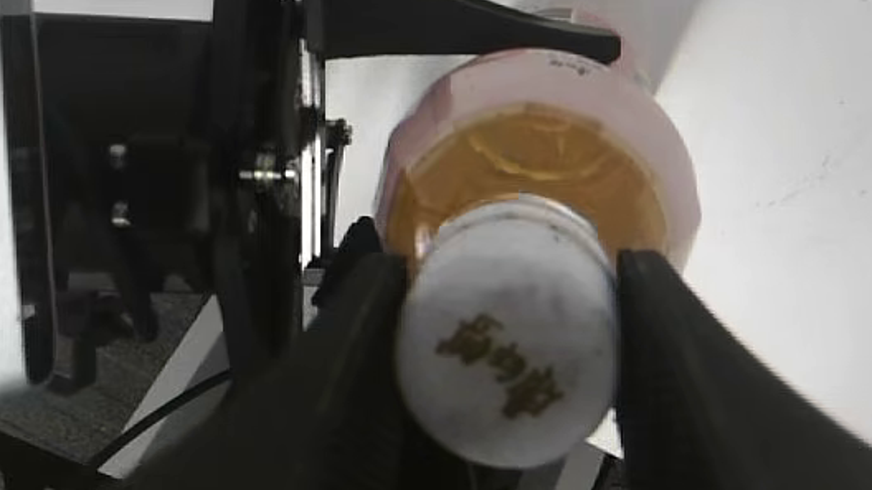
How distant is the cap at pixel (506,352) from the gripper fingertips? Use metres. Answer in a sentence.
From the fingertips, the distance to the cap at pixel (506,352) comes to 0.019 m.

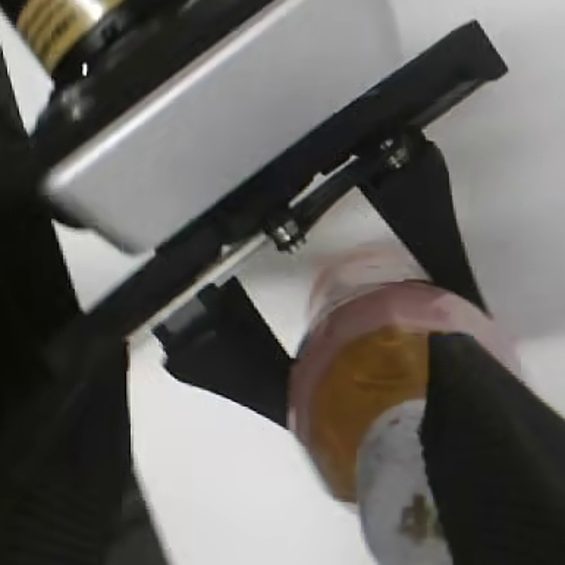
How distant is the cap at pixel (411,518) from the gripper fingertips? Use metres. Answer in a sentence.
From the fingertips, the distance to the cap at pixel (411,518) comes to 0.030 m.

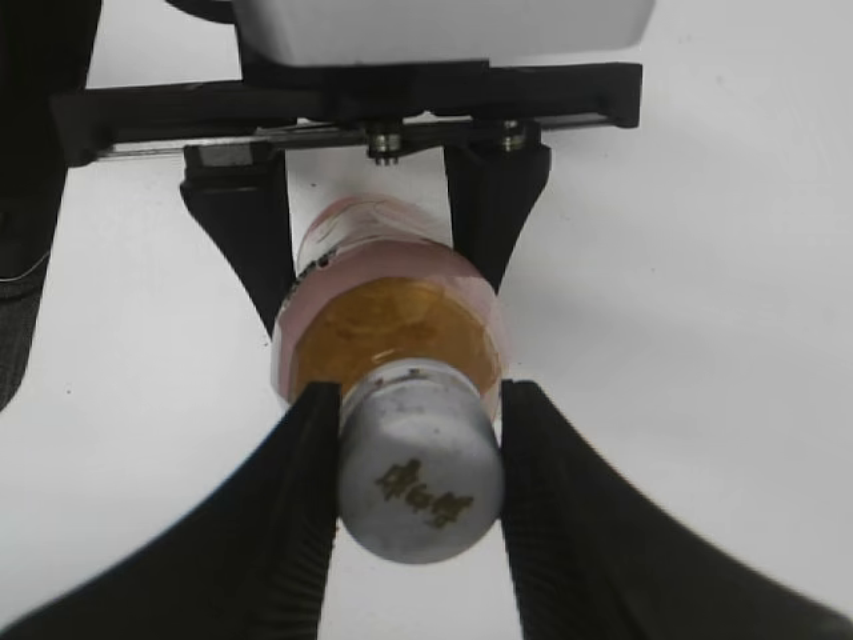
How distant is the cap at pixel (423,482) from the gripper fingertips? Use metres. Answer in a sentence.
From the fingertips, the distance to the cap at pixel (423,482) comes to 0.018 m.

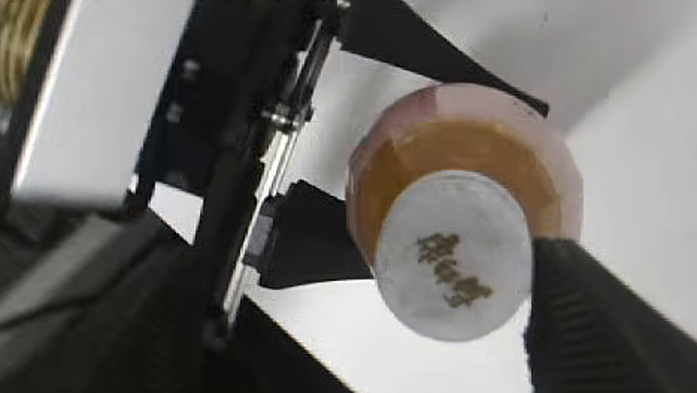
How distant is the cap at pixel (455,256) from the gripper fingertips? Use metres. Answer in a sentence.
From the fingertips, the distance to the cap at pixel (455,256) comes to 0.019 m.

